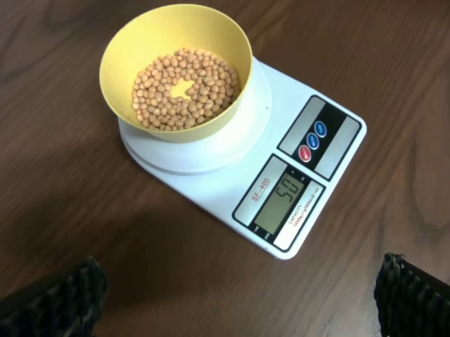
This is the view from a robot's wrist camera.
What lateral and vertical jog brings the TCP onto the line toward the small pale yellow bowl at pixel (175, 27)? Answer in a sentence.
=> Move 5.9 cm left and 6.7 cm up.
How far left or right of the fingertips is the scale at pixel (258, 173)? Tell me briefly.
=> 1.3 cm right, approximately.
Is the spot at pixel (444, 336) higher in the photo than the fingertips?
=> No.
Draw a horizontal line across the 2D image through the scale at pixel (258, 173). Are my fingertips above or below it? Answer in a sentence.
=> In the 2D image, the fingertips are below the scale at pixel (258, 173).
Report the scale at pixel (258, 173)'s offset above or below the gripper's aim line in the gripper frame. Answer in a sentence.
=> You'd move 4.8 cm down.
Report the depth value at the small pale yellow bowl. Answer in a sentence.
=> I'd say 26.4 cm.
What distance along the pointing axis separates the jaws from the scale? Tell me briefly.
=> 16.5 cm.
